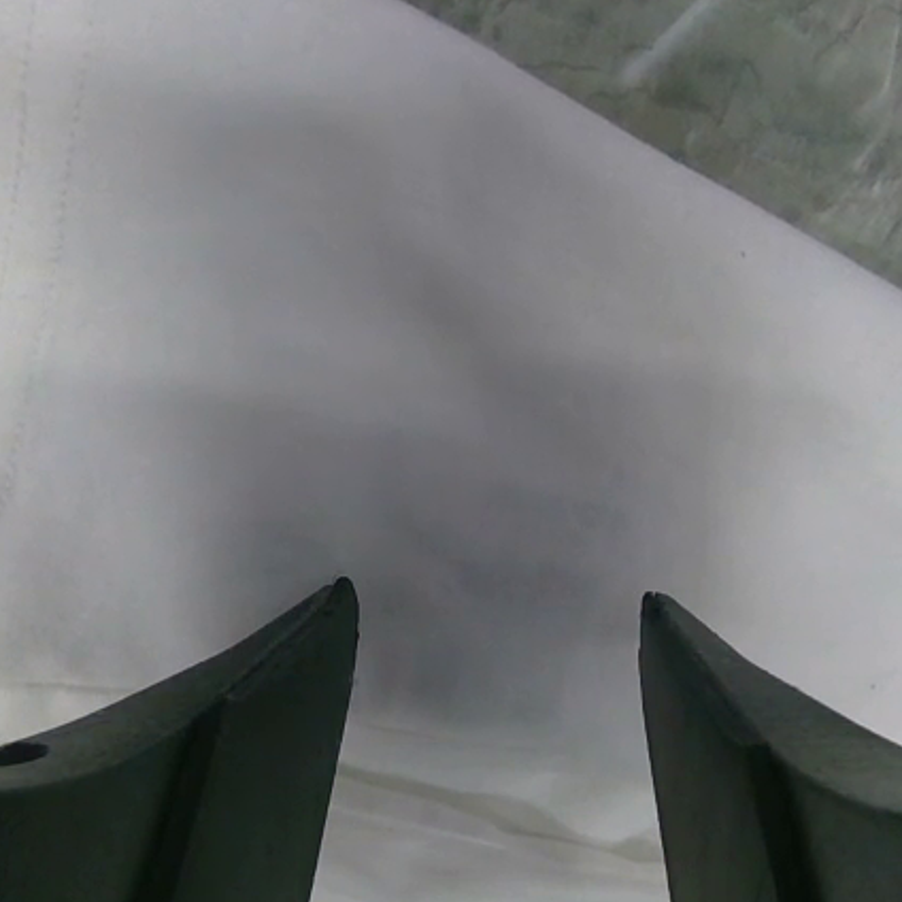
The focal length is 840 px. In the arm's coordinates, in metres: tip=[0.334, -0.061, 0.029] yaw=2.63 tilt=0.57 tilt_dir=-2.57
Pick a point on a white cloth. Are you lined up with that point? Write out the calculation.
White cloth: pixel (256, 296)
Spot straight below the gripper: (472, 563)
Offset right in the picture ≈ -0.036 m
Offset up in the picture ≈ 0.053 m
Picture right, in the arm's axes = (cos(yaw), sin(yaw)) = (cos(2.63), sin(2.63)) = (-0.872, 0.490)
Picture up, in the arm's axes = (-sin(yaw), cos(yaw)) = (-0.490, -0.872)
Move = offset right * picture right + offset up * picture up = -0.036 * (-0.872, 0.490) + 0.053 * (-0.490, -0.872) = (0.005, -0.064) m
New position = tip + move = (0.334, -0.061) + (0.005, -0.064) = (0.339, -0.125) m
Length of the move = sqrt(0.005^2 + (-0.064)^2) = 0.064 m
Lined up (within 0.02 m)? 0.064 >= 0.02, so no
